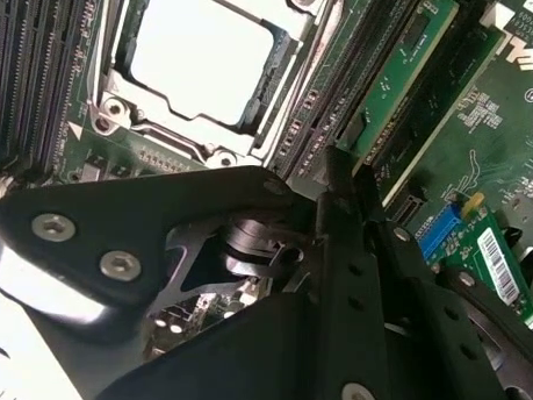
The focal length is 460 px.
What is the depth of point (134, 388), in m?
0.060
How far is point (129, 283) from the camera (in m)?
0.071
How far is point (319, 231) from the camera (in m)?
0.111
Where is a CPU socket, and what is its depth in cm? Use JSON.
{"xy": [218, 28], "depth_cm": 15.4}
